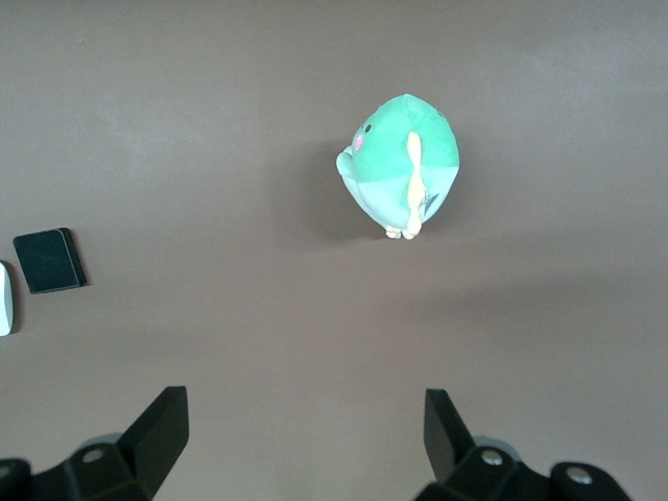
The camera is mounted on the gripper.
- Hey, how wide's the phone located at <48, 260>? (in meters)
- roughly 0.077 meters
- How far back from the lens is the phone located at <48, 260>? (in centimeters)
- roughly 55.2 centimeters
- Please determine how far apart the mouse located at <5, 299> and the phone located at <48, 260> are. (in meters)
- roughly 0.090 meters
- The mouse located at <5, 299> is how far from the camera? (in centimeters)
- roughly 56.5 centimeters
